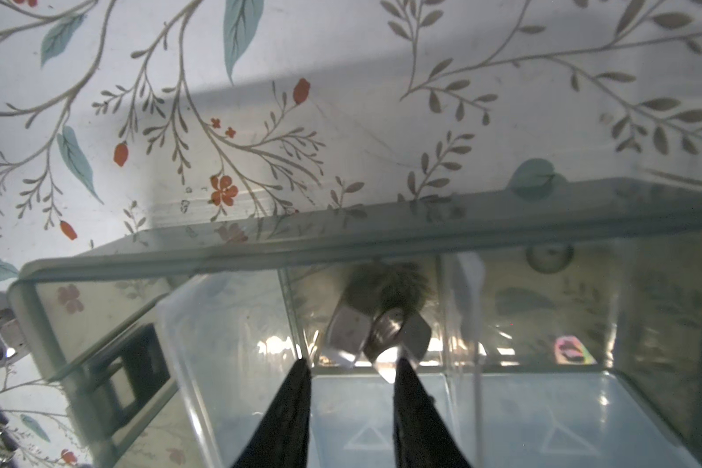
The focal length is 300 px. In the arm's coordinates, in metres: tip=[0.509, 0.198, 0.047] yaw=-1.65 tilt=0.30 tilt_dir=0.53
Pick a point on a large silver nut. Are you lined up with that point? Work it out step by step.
Large silver nut: pixel (0, 327)
Going straight down, the gripper lands at: (356, 348)
Gap right in the picture ≈ -0.186 m
Gap up in the picture ≈ -0.021 m (as if seen from straight overhead; perspective puts the point's pixel above the landing spot)
Picture right, in the arm's axes = (cos(yaw), sin(yaw)) = (cos(-1.65), sin(-1.65)) = (-0.079, -0.997)
Picture up, in the arm's axes = (-sin(yaw), cos(yaw)) = (0.997, -0.079)
Move = gap right × picture right + gap up × picture up = -0.186 × (-0.079, -0.997) + (-0.021) × (0.997, -0.079) = (-0.006, 0.187) m
Target = tip + move = (0.509, 0.198) + (-0.006, 0.187) = (0.503, 0.385) m
Distance to move = √((-0.006)² + 0.187²) = 0.187 m
Lined up (within 0.02 m)? 0.187 ≥ 0.02, so no
